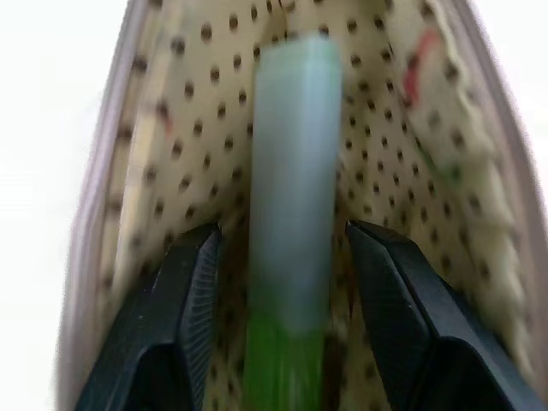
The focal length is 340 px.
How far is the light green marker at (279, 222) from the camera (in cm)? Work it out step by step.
True size ≈ 2.3 cm
Edges: (250, 221), (332, 224)
Size in the image = √((332 - 250)² + (224 - 221)²) = 82 px
Depth = focal length × true size / size in the image = 340 × 2.3 / 82 = 9.5 cm
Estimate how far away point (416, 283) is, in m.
0.064
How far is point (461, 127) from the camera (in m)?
0.069
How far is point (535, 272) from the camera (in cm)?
6.1
